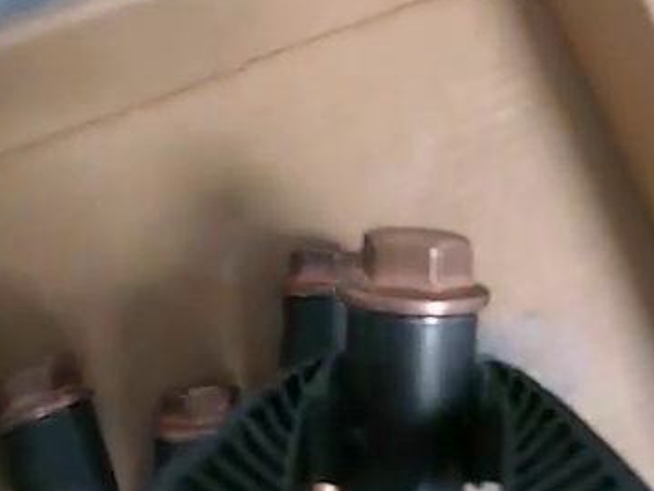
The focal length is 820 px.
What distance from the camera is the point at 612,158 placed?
17.7 centimetres

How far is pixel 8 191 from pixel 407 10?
97 millimetres

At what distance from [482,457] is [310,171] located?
0.09 meters

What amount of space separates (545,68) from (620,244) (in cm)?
4.4

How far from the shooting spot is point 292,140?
0.19 metres

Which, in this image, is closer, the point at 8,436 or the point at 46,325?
the point at 8,436

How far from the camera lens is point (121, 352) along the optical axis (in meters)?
0.18

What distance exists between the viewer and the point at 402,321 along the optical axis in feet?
0.37

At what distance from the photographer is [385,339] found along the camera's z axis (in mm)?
115

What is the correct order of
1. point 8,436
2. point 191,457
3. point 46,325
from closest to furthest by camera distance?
1. point 191,457
2. point 8,436
3. point 46,325

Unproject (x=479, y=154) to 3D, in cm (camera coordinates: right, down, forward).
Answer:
(3.4, -2.0, 18.3)

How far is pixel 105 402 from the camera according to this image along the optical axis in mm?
184

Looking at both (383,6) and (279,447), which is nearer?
(279,447)

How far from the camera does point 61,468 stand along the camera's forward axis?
16.7 cm

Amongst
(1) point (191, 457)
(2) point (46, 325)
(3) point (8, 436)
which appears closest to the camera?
(1) point (191, 457)

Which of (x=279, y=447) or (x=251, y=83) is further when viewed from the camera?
(x=251, y=83)

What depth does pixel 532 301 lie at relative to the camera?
0.583 feet

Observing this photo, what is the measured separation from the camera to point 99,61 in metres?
0.17

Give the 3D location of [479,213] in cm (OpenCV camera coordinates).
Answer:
(3.4, -0.7, 18.1)

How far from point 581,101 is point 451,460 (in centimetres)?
9.7

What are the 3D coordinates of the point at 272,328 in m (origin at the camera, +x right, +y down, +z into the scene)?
(-0.012, 0.018, 0.183)

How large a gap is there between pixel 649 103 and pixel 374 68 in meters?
0.06

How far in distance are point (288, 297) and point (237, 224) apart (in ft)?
0.08
